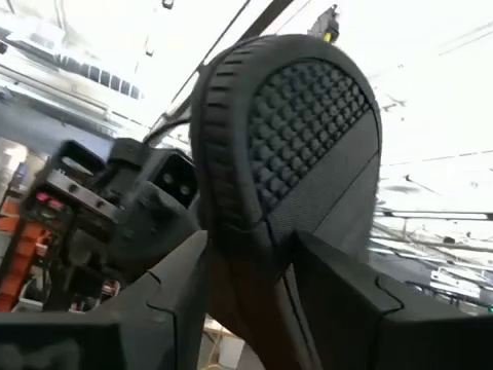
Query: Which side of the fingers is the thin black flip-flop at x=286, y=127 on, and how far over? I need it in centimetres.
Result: Maybe 1.0 cm to the right.
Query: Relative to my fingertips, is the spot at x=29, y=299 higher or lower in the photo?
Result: In the photo, the spot at x=29, y=299 appears lower than the fingertips.
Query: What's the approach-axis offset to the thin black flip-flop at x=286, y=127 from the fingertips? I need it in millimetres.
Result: 6 mm along the approach axis.
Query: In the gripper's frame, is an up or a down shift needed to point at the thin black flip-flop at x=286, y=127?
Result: It's up in the gripper's frame.
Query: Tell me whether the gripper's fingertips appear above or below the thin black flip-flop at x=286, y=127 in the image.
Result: In the image, the gripper's fingertips are below the thin black flip-flop at x=286, y=127.
